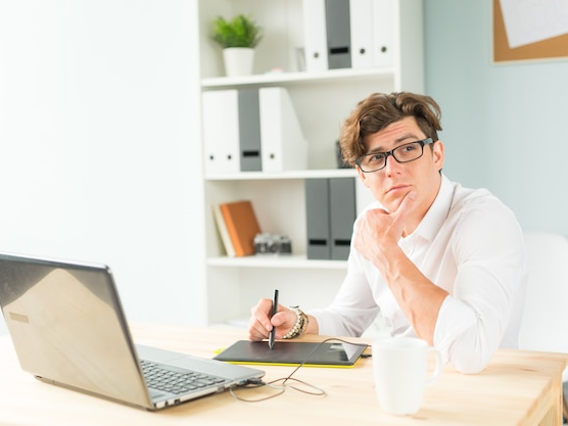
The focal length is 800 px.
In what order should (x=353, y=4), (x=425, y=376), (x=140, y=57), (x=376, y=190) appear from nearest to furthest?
(x=425, y=376)
(x=376, y=190)
(x=353, y=4)
(x=140, y=57)

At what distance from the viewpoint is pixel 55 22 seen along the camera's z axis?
389 cm

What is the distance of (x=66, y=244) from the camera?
3.99 m

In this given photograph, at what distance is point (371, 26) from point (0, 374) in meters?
1.85

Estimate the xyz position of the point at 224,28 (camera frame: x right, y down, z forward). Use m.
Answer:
(-0.24, -0.73, 3.17)

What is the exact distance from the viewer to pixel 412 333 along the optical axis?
1.93 m

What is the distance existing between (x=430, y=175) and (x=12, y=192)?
2.81m

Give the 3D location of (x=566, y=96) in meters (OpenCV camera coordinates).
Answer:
(1.03, -0.42, 2.90)

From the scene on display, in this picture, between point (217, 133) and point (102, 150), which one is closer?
point (217, 133)

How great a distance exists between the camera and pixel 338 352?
160cm

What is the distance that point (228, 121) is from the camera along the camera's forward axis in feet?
10.2

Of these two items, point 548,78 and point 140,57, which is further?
point 140,57

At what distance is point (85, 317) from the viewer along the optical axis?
4.13 feet

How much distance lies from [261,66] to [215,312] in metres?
1.04

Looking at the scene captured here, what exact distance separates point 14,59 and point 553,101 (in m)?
2.59

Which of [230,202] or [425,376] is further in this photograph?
[230,202]

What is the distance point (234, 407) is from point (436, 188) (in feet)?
2.79

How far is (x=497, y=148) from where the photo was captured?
3026 millimetres

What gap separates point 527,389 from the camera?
4.35ft

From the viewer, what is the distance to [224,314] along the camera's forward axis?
334 centimetres

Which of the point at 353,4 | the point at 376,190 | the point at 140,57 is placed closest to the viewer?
the point at 376,190

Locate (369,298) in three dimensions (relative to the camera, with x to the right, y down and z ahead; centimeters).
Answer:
(22, 23, 210)

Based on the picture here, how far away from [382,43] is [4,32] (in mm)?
2122
